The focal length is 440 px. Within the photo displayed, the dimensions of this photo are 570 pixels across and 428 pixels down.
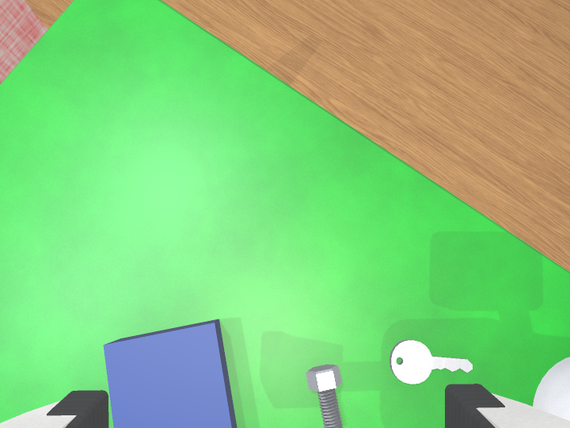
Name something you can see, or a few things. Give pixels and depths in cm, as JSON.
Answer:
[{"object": "bolt", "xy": [326, 391], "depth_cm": 23.1}, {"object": "key", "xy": [420, 362], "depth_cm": 24.6}]

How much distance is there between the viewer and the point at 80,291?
9.58 inches

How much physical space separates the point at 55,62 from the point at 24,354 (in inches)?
6.59

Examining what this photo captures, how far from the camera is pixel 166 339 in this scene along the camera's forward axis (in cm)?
21.6

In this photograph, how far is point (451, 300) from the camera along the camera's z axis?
0.256 metres

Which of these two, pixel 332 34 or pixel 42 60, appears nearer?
pixel 42 60

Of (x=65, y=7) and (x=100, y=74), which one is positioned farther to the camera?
(x=65, y=7)

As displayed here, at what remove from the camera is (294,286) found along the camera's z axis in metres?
0.251

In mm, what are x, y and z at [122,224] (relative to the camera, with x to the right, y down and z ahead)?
(-92, 6, 251)

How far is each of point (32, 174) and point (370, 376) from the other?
8.74 inches

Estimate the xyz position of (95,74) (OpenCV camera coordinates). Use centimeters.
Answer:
(-11.3, -8.3, 26.4)

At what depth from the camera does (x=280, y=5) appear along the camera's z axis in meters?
1.291

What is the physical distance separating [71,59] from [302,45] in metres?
1.097

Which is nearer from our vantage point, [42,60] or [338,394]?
[338,394]

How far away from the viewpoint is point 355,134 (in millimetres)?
269

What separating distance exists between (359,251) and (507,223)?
1.126 metres

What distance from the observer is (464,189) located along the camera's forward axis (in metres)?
1.236

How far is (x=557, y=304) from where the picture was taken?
26.0cm
